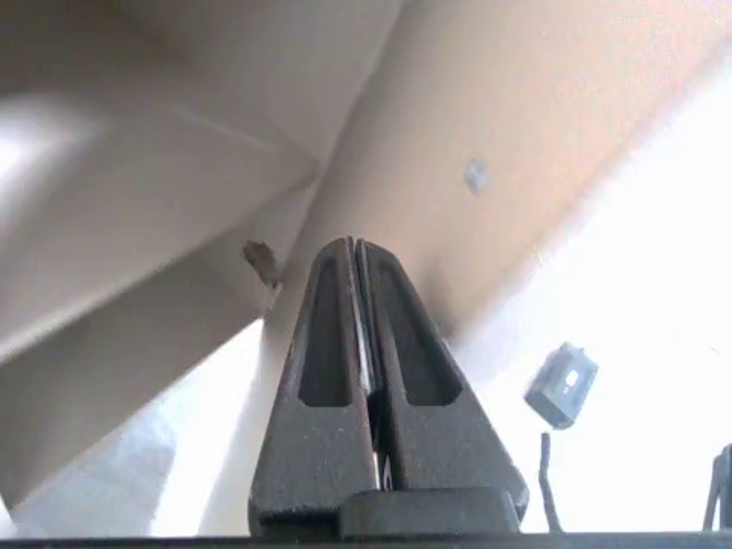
Relative to the camera, the surface at (63, 525) sits at a depth of 59 centimeters.
The surface at (281, 231) and the surface at (26, 231) differ in depth, and the closer of them is the surface at (26, 231).
When the surface at (105, 244) and the surface at (260, 191) are compared by distance to the camera, the closer is the surface at (105, 244).
